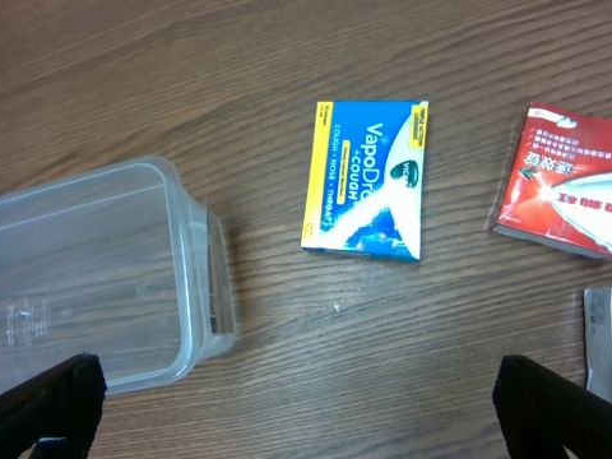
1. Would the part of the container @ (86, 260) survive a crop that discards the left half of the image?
no
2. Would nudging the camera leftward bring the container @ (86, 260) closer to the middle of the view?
yes
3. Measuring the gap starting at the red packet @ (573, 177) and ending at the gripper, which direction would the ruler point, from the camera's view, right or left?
left
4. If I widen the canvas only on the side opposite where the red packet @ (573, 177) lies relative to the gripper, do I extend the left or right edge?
left
